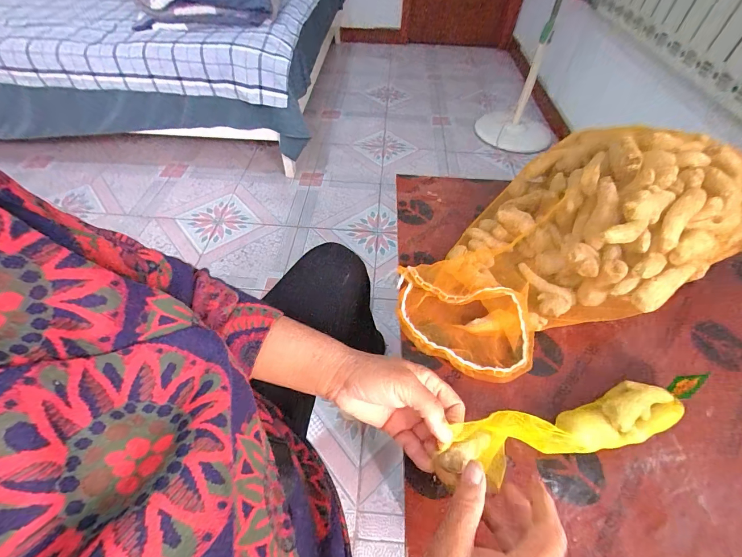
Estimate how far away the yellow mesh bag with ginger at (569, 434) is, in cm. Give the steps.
Edge pixels: (436, 471), (679, 400)
Real span ≈ 26.4 cm
Apparent span = √((679 - 436)² + (471 - 400)²) = 253 px
Focal length ≈ 330 px
Distance from the camera = focal length × real span / apparent span = 330 × 26.4 / 253 = 34.4 cm
